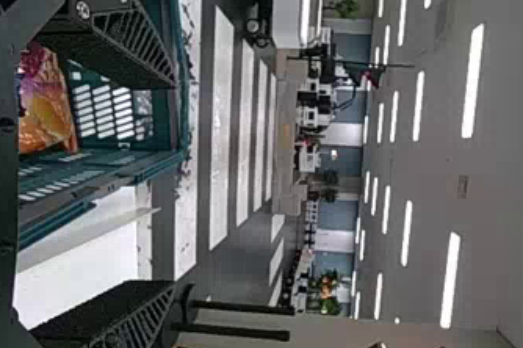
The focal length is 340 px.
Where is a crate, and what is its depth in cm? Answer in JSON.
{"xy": [127, 121], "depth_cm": 43.5}
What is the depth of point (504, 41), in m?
3.267
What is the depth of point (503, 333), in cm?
289.2
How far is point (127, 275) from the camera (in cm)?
59.7
